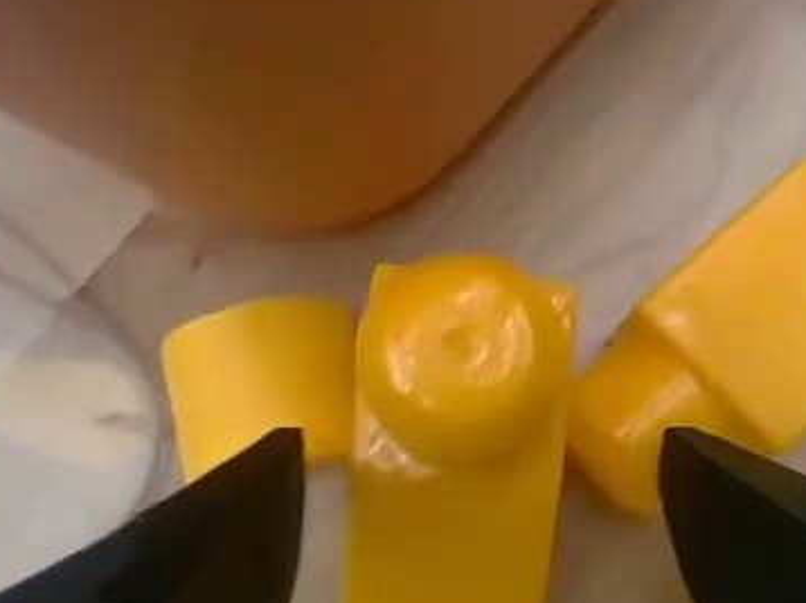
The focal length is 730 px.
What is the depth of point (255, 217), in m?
0.130
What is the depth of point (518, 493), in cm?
10.2
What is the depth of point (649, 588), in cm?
13.4
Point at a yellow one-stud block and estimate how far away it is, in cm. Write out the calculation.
Location: (460, 473)
Edge pixels: (351, 458), (561, 479)
Span in pixels = √((561 - 351)² + (479 - 458)²) = 211 px
Real span ≈ 3.0 cm
Distance from the camera = focal length · real span / span in pixels = 730 · 3.0 / 211 = 10.4 cm
